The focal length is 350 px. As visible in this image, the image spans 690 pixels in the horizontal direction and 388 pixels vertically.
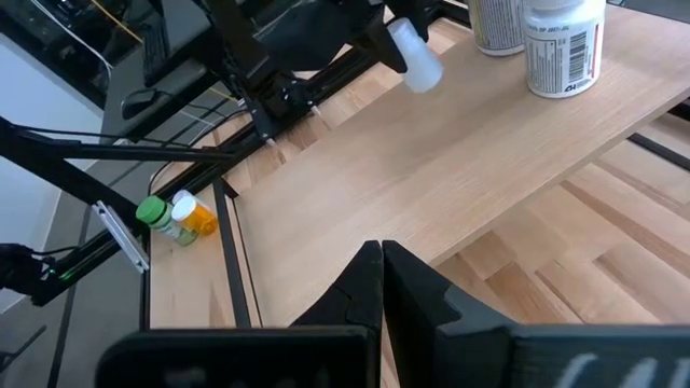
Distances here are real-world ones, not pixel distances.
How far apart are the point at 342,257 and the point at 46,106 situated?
11.689 feet

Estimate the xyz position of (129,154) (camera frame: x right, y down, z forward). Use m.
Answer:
(-0.392, -0.070, 0.612)

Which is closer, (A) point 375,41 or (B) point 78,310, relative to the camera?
(A) point 375,41

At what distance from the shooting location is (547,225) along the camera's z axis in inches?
14.55

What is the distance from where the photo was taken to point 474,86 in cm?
32.3

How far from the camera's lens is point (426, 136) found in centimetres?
31.6

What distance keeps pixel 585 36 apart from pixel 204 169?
2.195 ft

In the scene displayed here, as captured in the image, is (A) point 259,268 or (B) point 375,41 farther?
(A) point 259,268

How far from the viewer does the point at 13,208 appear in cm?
263.1

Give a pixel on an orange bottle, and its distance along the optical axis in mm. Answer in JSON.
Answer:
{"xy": [199, 220], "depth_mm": 597}

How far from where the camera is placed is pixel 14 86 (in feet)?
8.530

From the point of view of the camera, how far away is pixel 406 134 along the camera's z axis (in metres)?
0.328

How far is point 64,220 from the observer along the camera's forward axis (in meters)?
2.902

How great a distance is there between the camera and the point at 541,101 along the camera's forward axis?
281mm

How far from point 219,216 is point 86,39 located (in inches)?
133.93

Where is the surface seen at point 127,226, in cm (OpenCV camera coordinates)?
(-44.3, 6.4, 68.5)

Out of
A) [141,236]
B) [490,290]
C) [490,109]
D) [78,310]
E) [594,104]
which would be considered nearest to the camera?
[594,104]

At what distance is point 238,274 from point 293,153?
15.23 inches
